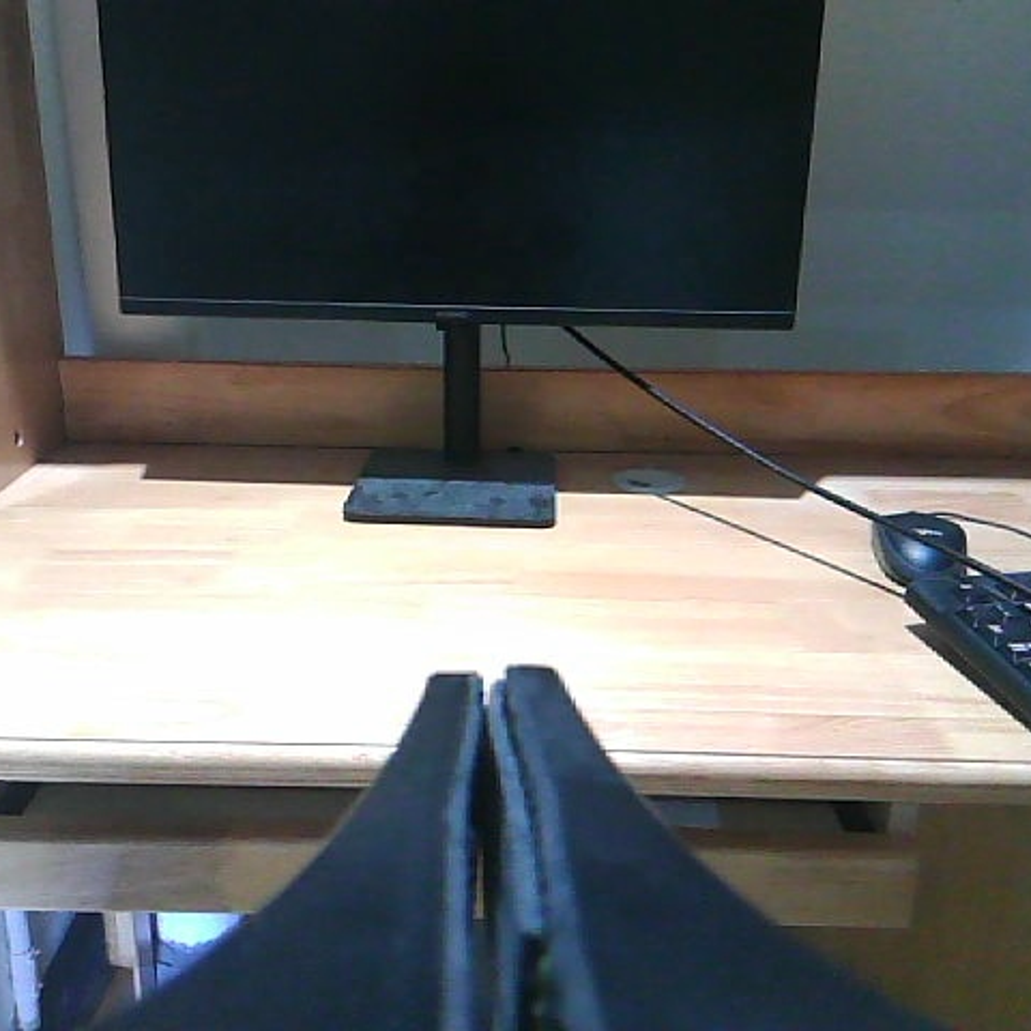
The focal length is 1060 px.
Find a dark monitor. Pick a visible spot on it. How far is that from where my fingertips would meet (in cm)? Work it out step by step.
Where the fingertips would meet: at (493, 744), depth ≈ 12.0 cm
Dark monitor: at (458, 151), depth ≈ 80.6 cm
Forward = object depth - fingertip depth = 80.6 - 12.0 = 68.6 cm
Right of the fingertips ≈ -2.6 cm
Down from the fingertips ≈ -28.0 cm
Straight-line distance = sqrt(forward^2 + right^2 + down^2) = sqrt(68.6^2 + (-2.6)^2 + (-28.0)^2) = 74.1 cm
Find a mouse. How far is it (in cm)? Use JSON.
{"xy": [920, 544], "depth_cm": 75.9}
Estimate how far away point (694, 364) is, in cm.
106.5
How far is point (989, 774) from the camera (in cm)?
55.7
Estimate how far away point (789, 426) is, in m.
1.04
